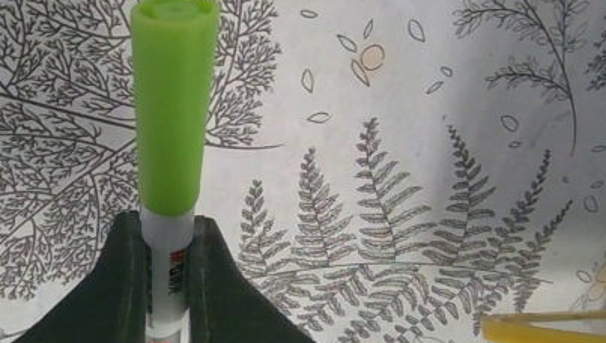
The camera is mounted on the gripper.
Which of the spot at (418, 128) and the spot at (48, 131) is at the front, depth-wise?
The spot at (48, 131), by the look of it.
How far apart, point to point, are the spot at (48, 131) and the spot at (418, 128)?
Around 10.7cm, point to point.
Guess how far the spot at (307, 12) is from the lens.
I'd estimate 16.4cm.
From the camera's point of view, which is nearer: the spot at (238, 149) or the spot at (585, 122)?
The spot at (238, 149), I think.
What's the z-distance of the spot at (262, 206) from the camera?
Maybe 18.7cm.
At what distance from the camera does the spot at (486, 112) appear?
About 20.7cm.
